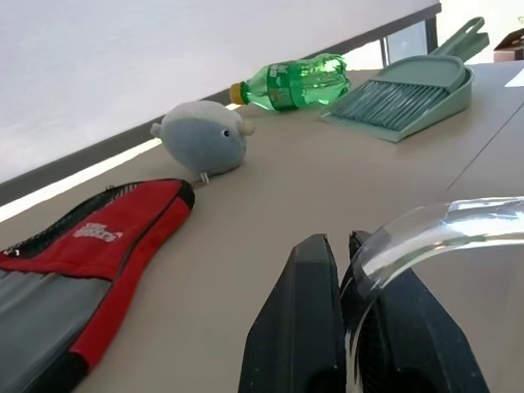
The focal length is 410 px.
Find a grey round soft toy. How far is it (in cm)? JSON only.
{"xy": [204, 134], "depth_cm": 38.6}
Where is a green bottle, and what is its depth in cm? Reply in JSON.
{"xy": [301, 84], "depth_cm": 53.9}
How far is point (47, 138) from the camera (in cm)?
58.7
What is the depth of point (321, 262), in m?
0.07
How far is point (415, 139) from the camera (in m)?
0.39
